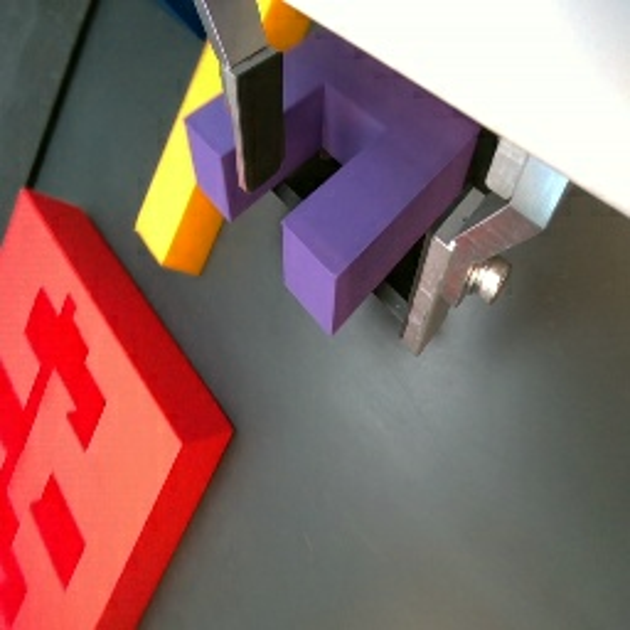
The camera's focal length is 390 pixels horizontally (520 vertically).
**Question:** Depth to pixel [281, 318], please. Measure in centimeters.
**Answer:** approximately 26 centimeters

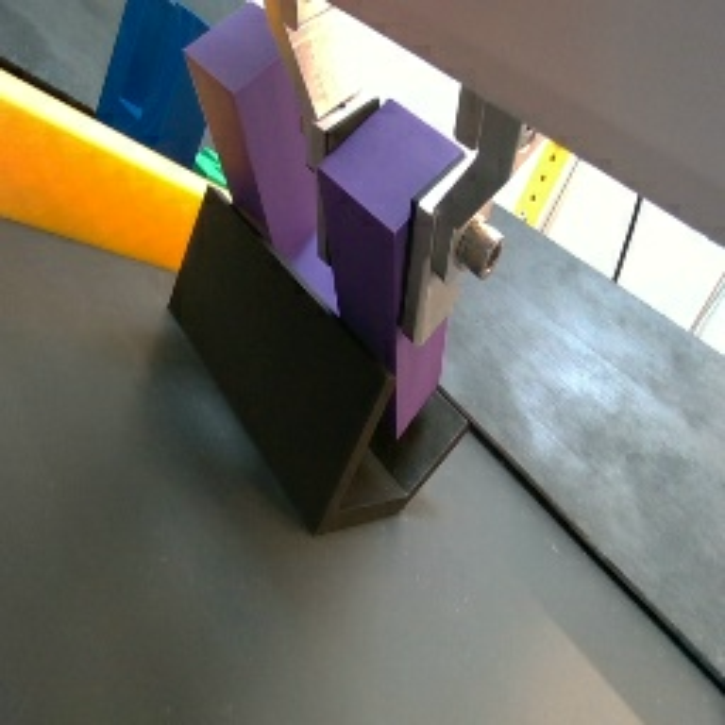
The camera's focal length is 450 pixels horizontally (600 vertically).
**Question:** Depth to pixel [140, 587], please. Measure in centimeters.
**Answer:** approximately 10 centimeters

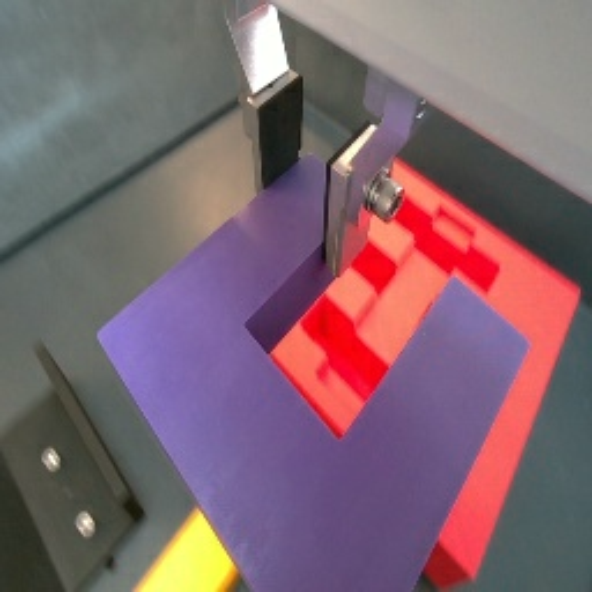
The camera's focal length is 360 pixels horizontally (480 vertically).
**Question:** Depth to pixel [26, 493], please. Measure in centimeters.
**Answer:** approximately 27 centimeters

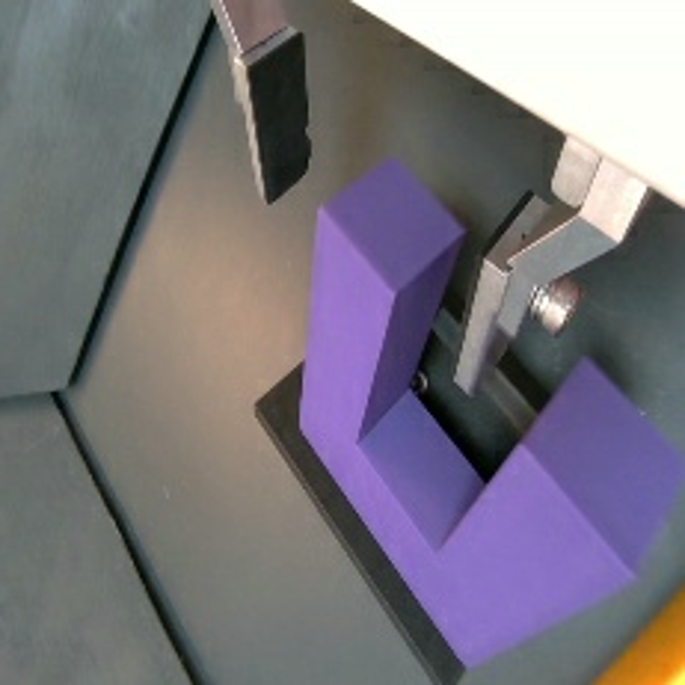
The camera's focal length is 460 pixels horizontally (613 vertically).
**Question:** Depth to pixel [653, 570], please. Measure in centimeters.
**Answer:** approximately 17 centimeters

